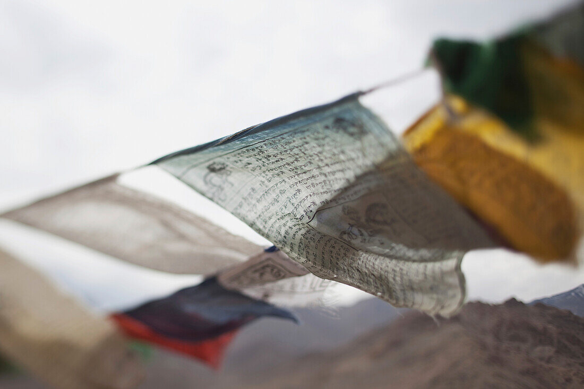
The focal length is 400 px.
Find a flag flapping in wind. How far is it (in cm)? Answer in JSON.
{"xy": [340, 204], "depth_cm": 38.0}
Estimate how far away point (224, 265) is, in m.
0.476
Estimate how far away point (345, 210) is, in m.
0.378
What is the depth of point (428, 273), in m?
0.425
